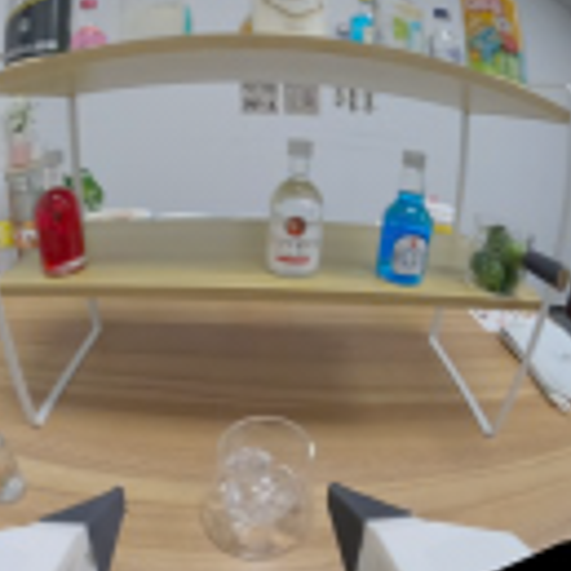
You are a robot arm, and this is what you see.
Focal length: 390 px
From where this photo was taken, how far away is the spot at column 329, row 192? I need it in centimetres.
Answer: 210.5
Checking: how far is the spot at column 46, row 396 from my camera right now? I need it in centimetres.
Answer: 35.3
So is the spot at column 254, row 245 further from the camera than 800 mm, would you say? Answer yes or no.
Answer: no
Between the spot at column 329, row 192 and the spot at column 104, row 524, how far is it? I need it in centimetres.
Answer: 212.0
